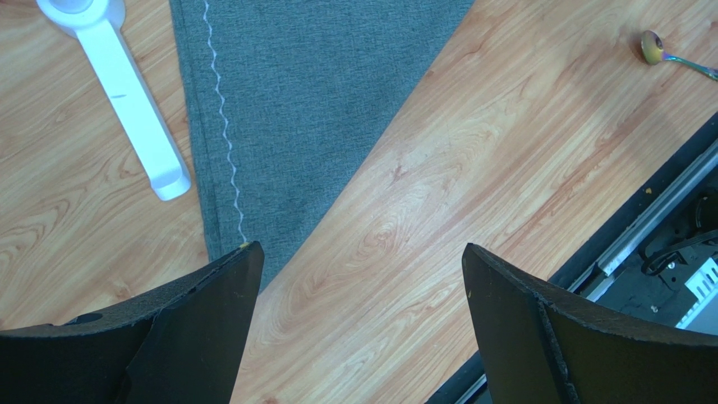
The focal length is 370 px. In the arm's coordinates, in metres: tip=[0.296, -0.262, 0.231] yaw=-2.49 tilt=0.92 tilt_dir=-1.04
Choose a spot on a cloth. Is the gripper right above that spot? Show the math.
Cloth: at (317, 63)
Spot straight below the gripper: (330, 230)
Error right in the image ≈ -0.014 m
Error up in the image ≈ 0.166 m
Image right, in the arm's axes = (cos(yaw), sin(yaw)) = (cos(-2.49), sin(-2.49)) = (-0.795, -0.606)
Image up, in the arm's axes = (-sin(yaw), cos(yaw)) = (0.606, -0.795)
Move = error right × image right + error up × image up = -0.014 × (-0.795, -0.606) + 0.166 × (0.606, -0.795) = (0.112, -0.123) m
Target = tip + move = (0.296, -0.262) + (0.112, -0.123) = (0.408, -0.385) m
Length of the move = √(0.112² + (-0.123)²) = 0.166 m
Lined up (within 0.02 m)? 0.166 ≥ 0.02, so no
